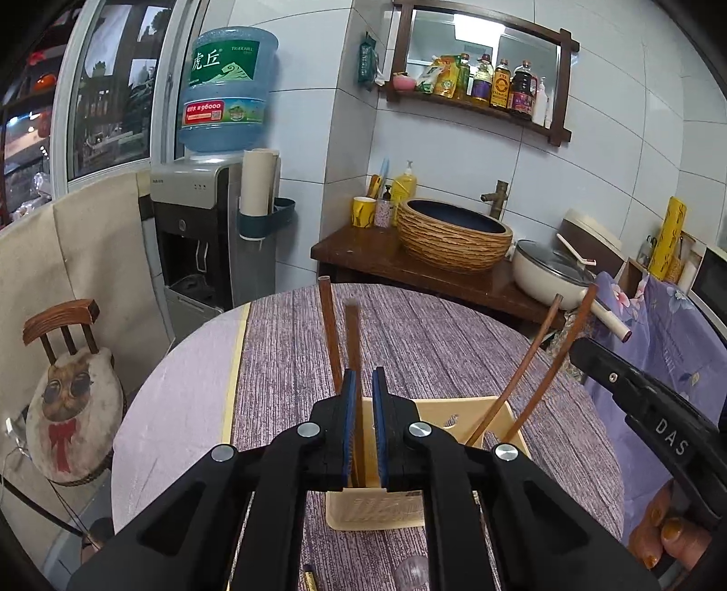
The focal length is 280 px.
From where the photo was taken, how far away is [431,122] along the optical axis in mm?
901

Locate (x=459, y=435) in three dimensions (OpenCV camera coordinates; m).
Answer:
(0.083, 0.114, 0.215)

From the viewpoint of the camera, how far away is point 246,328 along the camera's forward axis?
45.1 cm

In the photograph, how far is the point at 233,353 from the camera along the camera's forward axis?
0.40 m

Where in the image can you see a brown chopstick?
(352,345)

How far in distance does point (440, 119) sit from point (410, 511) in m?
1.16

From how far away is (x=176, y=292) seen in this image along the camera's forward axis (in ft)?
2.52

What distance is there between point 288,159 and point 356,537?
35.36 inches

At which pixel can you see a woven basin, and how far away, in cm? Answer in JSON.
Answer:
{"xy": [454, 239], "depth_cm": 69.7}

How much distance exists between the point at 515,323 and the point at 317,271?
65.4cm

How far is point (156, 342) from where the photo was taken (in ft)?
2.66

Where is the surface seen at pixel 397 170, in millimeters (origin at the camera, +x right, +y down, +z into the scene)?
(134, -548, 1039)

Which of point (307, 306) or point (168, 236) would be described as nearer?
point (307, 306)

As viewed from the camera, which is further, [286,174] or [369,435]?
[286,174]

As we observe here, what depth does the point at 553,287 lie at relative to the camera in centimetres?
62.8

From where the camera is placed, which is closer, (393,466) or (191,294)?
(393,466)

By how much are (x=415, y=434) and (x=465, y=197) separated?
1.12 m

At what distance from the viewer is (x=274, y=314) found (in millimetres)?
498

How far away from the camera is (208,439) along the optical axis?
27.2 centimetres
